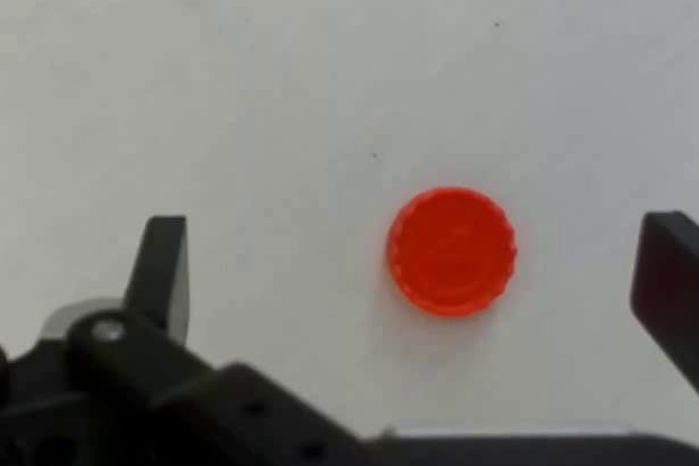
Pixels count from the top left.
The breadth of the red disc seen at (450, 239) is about 32 millimeters.
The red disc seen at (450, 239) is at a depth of 206 millimeters.
